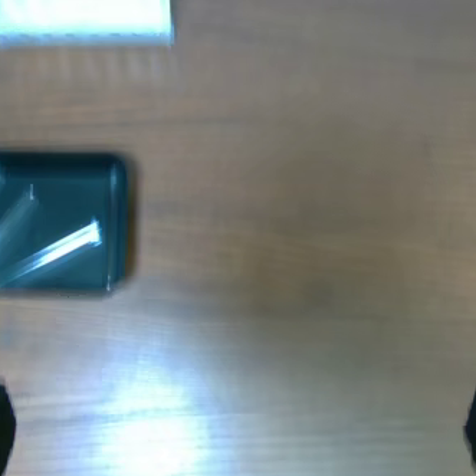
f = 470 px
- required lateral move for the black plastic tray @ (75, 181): left
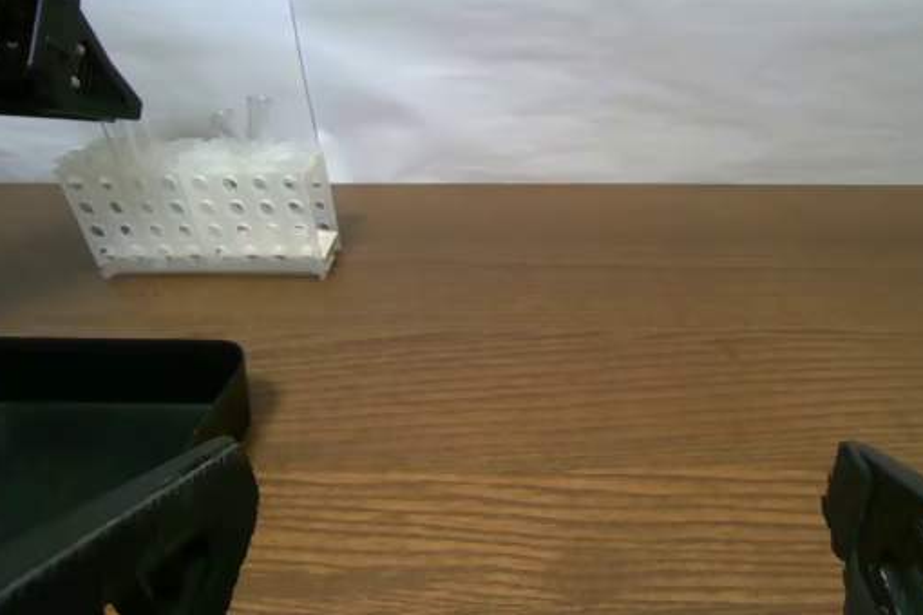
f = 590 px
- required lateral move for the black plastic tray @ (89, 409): left
